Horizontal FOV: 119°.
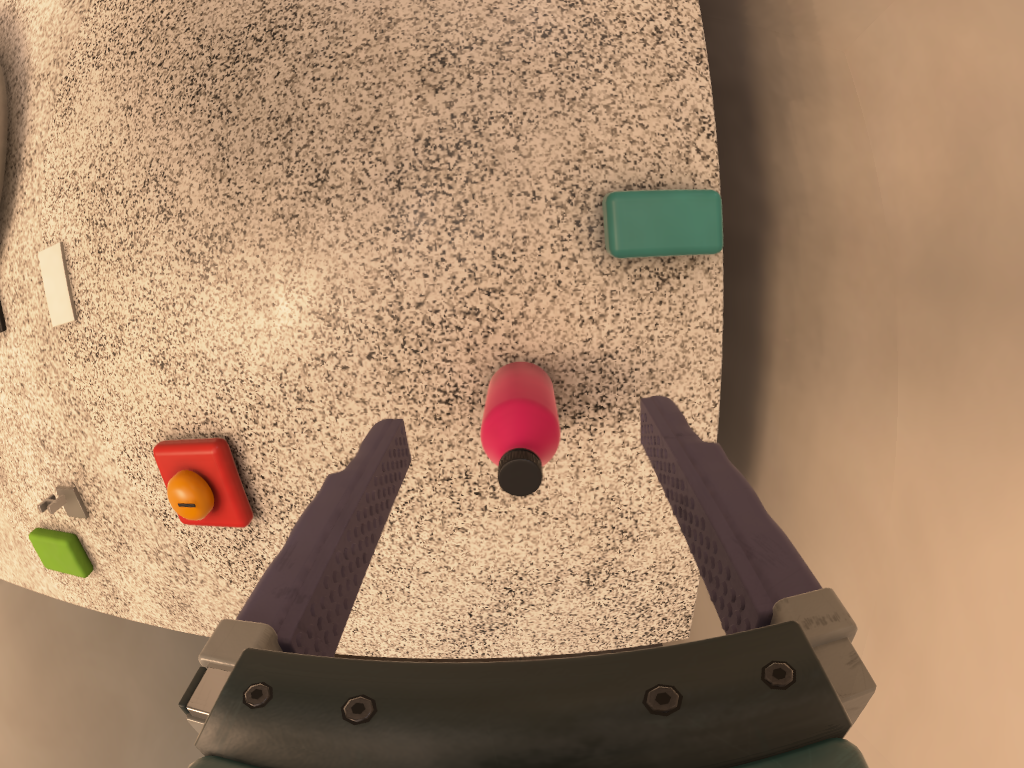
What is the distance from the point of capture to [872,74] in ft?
0.835

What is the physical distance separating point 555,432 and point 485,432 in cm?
4.5

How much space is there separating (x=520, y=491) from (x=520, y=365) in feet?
0.427

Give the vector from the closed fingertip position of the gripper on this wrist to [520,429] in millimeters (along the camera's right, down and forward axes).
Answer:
(1, 12, 134)

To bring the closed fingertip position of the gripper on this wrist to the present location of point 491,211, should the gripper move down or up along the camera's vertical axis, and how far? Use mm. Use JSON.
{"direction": "up", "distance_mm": 147}

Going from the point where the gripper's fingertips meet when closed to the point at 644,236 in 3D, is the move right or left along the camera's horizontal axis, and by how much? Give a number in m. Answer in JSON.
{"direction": "right", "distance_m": 0.091}

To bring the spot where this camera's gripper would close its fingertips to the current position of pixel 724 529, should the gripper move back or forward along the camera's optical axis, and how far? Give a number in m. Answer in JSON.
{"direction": "back", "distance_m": 0.076}

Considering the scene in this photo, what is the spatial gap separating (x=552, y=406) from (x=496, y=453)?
0.055 m

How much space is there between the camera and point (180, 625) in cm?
54.5

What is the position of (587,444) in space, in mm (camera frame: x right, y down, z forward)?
(66, 53, 423)

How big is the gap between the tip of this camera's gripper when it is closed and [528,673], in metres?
0.115

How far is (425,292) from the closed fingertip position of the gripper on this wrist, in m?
0.242

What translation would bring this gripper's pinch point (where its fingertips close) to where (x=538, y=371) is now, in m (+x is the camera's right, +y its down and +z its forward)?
(0.017, -0.026, 0.215)

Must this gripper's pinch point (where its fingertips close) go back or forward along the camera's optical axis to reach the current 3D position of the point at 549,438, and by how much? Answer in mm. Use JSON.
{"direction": "forward", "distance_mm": 143}

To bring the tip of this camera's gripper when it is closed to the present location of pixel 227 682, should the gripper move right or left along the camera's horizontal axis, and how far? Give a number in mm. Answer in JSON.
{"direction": "left", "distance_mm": 44}

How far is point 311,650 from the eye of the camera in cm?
7.9

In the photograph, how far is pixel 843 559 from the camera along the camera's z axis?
38.0 cm

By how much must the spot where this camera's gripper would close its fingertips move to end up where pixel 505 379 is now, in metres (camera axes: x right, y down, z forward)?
(-0.009, -0.019, 0.193)

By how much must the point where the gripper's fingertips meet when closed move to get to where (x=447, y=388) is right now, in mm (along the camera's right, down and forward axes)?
(-58, -12, 241)

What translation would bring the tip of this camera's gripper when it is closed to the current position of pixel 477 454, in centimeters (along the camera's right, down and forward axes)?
(-3.4, 4.6, 26.1)
